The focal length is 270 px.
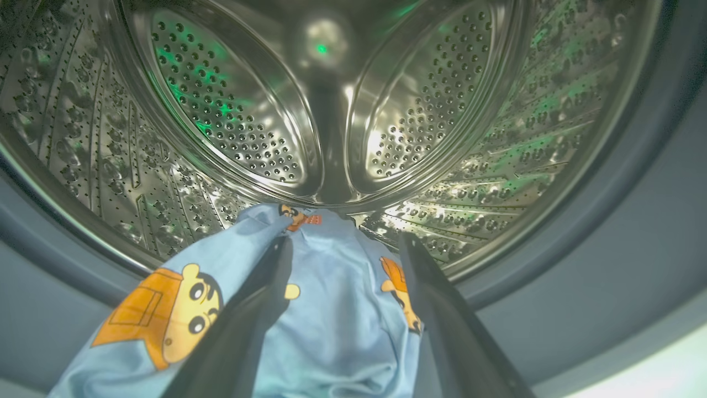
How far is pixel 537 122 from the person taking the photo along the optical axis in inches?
12.84

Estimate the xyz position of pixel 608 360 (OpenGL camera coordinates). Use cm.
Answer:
(11.2, -6.5, -11.3)

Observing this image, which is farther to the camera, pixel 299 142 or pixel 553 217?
pixel 299 142

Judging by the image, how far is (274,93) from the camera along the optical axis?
36.6 cm

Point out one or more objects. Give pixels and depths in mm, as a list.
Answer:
- light blue garment (331, 309): 131 mm
- steel drum (231, 110): 382 mm
- grey rubber gasket (607, 266): 120 mm

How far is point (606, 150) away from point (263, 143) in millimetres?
392

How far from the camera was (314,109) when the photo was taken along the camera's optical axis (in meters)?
0.380

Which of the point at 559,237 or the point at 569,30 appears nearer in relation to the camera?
the point at 559,237

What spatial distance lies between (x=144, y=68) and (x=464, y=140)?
0.455m

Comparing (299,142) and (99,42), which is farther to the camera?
(299,142)

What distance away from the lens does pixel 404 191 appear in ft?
1.526

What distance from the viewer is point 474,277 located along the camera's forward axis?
0.182m

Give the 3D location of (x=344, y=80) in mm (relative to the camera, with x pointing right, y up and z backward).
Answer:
(-12, 175, -358)

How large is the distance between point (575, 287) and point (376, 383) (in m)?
0.106

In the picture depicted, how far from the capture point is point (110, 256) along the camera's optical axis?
15.8 centimetres

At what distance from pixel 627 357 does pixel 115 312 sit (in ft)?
0.739

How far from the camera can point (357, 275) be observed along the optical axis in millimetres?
144

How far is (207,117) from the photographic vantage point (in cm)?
38.2
